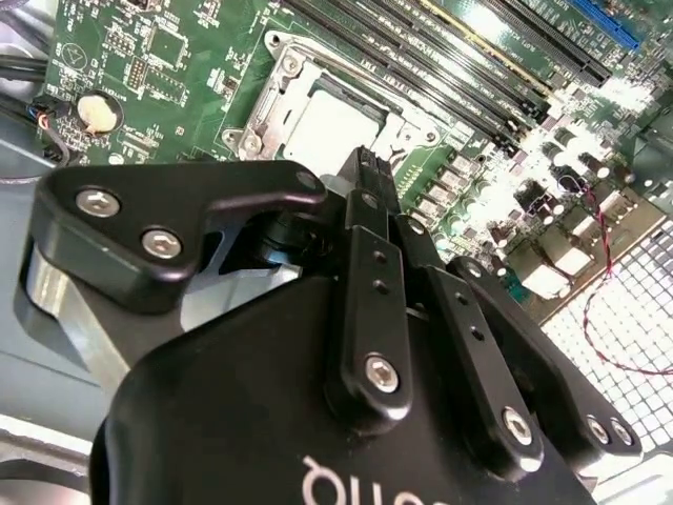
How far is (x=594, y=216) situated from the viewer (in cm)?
23.9

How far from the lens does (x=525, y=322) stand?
11.4 cm

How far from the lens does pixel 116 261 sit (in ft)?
0.224

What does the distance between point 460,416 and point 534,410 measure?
0.115 feet

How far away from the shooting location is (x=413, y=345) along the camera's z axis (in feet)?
0.297

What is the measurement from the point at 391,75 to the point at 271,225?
0.444 ft

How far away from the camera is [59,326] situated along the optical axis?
0.080 metres

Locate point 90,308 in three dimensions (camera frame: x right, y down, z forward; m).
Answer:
(-0.041, 0.010, 0.069)

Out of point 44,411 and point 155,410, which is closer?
point 155,410

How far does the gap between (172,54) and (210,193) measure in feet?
0.510

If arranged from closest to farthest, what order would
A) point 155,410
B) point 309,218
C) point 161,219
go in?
point 155,410
point 161,219
point 309,218

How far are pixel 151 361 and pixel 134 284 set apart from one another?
0.015m

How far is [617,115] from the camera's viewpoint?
22.0 centimetres

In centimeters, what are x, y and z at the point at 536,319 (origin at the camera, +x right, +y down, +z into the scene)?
(12.7, 4.3, 26.0)

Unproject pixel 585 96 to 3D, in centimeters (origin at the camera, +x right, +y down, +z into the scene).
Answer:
(13.1, -8.1, 21.5)

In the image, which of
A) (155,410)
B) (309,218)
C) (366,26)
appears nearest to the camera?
(155,410)

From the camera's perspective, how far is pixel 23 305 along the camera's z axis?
8.1cm

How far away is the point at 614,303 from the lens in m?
0.296

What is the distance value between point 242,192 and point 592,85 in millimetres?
203

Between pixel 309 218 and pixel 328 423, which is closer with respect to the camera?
pixel 328 423

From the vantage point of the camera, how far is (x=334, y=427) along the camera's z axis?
64mm

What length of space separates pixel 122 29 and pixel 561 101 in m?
0.226

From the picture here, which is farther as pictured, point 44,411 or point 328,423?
point 44,411
